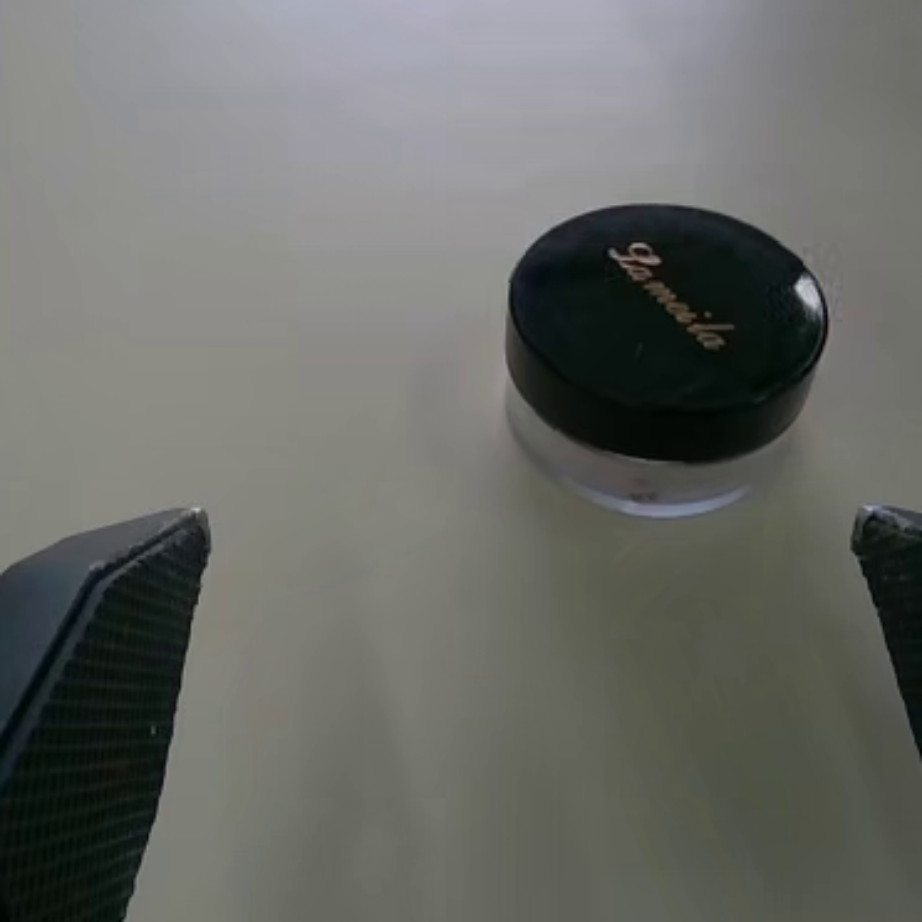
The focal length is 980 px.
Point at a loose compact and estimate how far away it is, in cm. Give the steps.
Pixel: (662, 355)
Opposite edges: (507, 351), (811, 371)
Apparent size = sqrt((811 - 507)^2 + (371 - 351)^2) = 305 px
Actual size: about 4.8 cm
Depth = focal length * actual size / apparent size = 980 * 4.8 / 305 = 15.4 cm
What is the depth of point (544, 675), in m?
0.14
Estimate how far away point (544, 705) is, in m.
0.14
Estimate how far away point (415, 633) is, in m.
0.15
